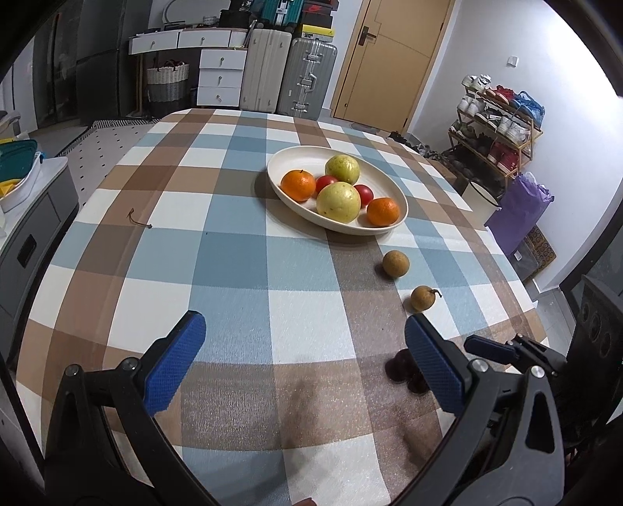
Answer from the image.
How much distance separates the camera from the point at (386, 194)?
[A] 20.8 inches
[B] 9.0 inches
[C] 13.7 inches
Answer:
[C]
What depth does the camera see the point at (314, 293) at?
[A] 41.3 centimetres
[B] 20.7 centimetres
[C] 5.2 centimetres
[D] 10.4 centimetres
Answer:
[B]
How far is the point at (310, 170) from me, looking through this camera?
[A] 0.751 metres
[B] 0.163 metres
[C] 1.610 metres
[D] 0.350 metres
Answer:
[D]
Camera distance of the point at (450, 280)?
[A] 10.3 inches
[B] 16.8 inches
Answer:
[A]
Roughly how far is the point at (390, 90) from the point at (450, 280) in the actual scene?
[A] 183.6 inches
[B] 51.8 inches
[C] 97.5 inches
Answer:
[C]
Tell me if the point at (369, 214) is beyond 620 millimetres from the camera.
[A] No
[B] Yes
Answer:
[A]
